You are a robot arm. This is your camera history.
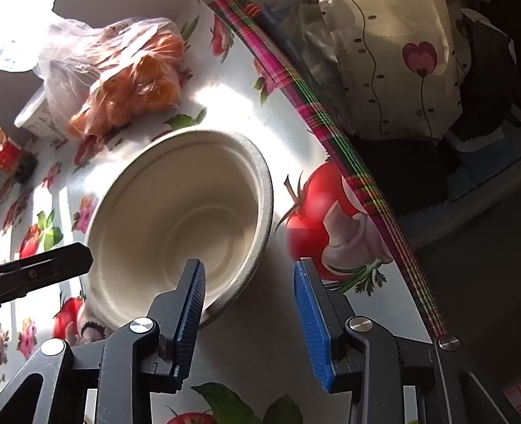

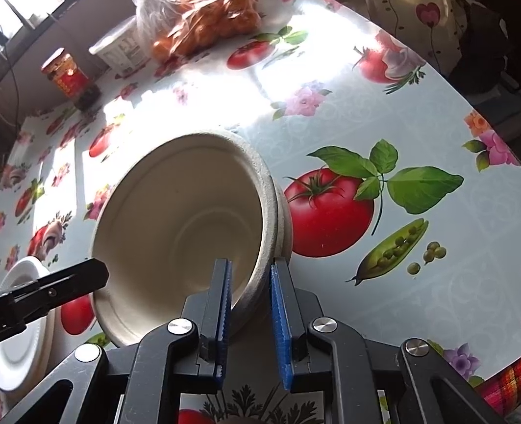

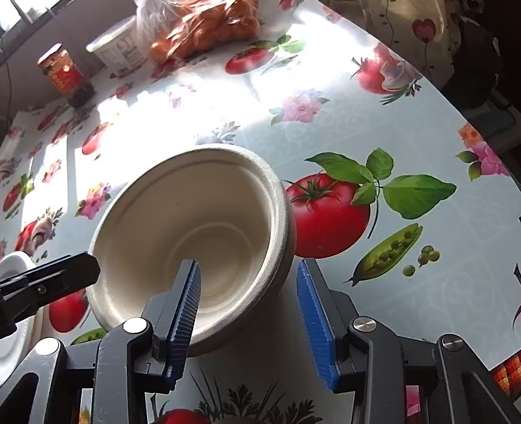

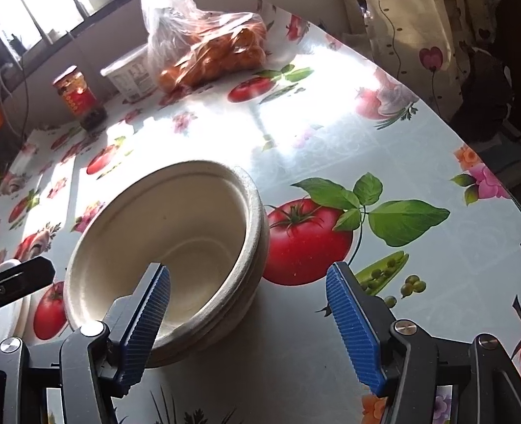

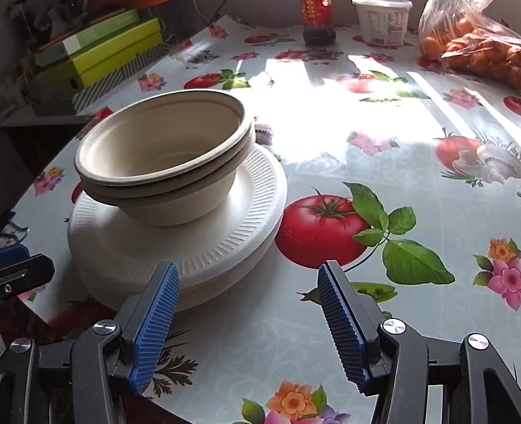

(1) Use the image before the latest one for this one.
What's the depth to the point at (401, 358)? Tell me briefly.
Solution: Approximately 6.9 cm.
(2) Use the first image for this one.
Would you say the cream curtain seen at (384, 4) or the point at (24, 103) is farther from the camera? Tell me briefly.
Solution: Probably the point at (24, 103).
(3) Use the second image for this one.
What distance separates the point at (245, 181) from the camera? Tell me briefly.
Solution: 17.2 cm.
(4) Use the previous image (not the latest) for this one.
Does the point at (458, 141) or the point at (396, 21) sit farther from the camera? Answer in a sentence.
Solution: It would be the point at (396, 21).
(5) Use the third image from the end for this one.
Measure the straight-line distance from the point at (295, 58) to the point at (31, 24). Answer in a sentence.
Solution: I'd say 72.4 cm.
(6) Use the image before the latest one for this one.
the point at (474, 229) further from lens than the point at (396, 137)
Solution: no
